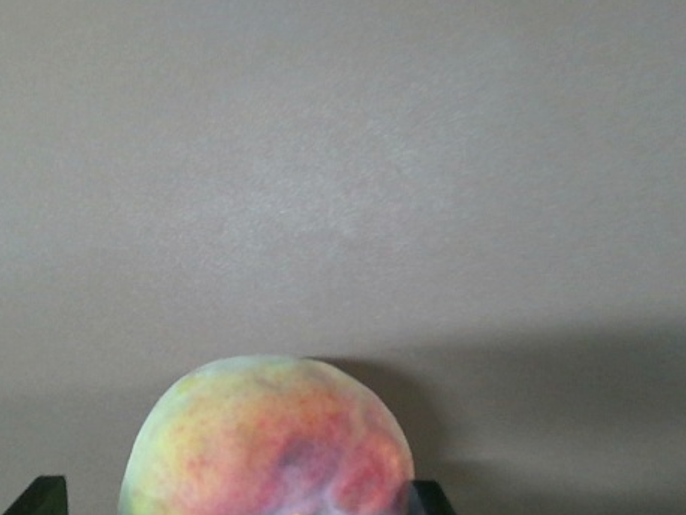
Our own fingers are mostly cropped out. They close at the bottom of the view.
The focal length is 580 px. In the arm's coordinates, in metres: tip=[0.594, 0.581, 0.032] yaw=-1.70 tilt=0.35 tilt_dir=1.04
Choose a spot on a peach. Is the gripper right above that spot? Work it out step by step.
Peach: at (265, 484)
Where the gripper would land: (242, 493)
Offset right in the image ~ 0.017 m
Offset up in the image ~ 0.013 m
Image right, in the arm's axes = (cos(yaw), sin(yaw)) = (cos(-1.70), sin(-1.70)) = (-0.129, -0.992)
Image up, in the arm's axes = (-sin(yaw), cos(yaw)) = (0.992, -0.129)
Move = offset right * image right + offset up * image up = 0.017 * (-0.129, -0.992) + 0.013 * (0.992, -0.129) = (0.011, -0.019) m
Goal = tip + move = (0.594, 0.581) + (0.011, -0.019) = (0.605, 0.562) m
Distance to move = sqrt(0.011**2 + (-0.019)**2) = 0.022 m
Lined up (within 0.02 m)? 0.022 >= 0.02, so no
